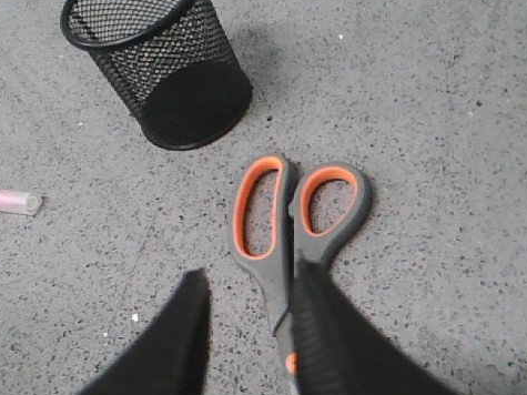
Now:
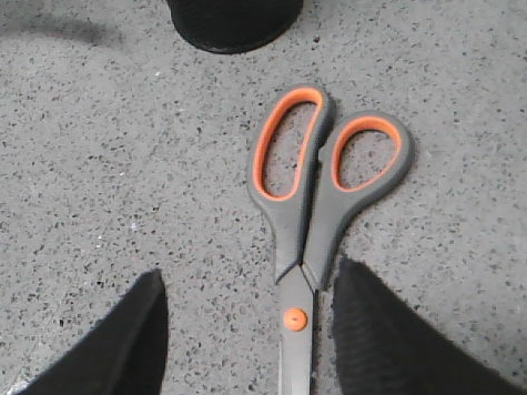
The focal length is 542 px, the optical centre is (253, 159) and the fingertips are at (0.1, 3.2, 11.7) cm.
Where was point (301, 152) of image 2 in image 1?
[273, 213]
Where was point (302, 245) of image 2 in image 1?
[290, 293]
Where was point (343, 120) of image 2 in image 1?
[304, 177]
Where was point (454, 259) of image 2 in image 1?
[429, 273]
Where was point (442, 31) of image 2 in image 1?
[373, 87]
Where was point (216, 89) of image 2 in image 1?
[191, 179]
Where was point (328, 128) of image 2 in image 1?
[294, 187]
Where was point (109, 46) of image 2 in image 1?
[91, 167]
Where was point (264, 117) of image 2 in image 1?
[236, 192]
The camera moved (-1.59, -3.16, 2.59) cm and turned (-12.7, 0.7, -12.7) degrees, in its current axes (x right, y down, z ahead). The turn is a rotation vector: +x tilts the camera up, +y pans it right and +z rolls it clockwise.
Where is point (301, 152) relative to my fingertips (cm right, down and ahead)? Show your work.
Match in image 1: (273, 213)
Lens distortion: small
Corrected for the turn = (273, 213) rotated by (12.7, -0.7, 12.7) degrees = (267, 96)
Parallax in y = 96 − 152 = -56 px
Pixels from centre = 96 − 159 = -63 px
Depth = (focal length × move down − pixels from centre × move ahead) / parallax = (542 × (-3.16) − (-63) × 2.59) / (-56) = (-1712.72 − (-163.17)) / (-56) = -1549.55 / (-56) = 27.7 cm
Right of the camera = (x − centre x) × depth / focal length = (301 − 253) × 27.7 / 542 = 2.5 cm
Down from the camera = (y − centre y) × depth / focal length = (152 − 159) × 27.7 / 542 = -0.4 cm
From the fingertips = (right, down, depth) − fingertips = (2.5, -0.4, 27.7) − (0.1, 3.2, 11.7) = (2.4, -3.6, 16.0) cm
Between the fingers? no
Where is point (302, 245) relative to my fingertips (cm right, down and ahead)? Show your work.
Match in image 1: (290, 293)
Lens distortion: small
Corrected for the turn = (290, 293) rotated by (12.7, -0.7, 12.7) degrees = (266, 175)
Parallax in y = 175 − 245 = -70 px
Pixels from centre = 175 − 159 = 16 px
Depth = (focal length × move down − pixels from centre × move ahead) / parallax = (542 × (-3.16) − 16 × 2.59) / (-70) = (-1712.72 − 41.44) / (-70) = -1754.16 / (-70) = 25.1 cm
Right of the camera = (x − centre x) × depth / focal length = (302 − 253) × 25.1 / 542 = 2.3 cm
Down from the camera = (y − centre y) × depth / focal length = (245 − 159) × 25.1 / 542 = 4.0 cm
From the fingertips = (right, down, depth) − fingertips = (2.3, 4.0, 25.1) − (0.1, 3.2, 11.7) = (2.2, 0.8, 13.4) cm
Between the fingers? no
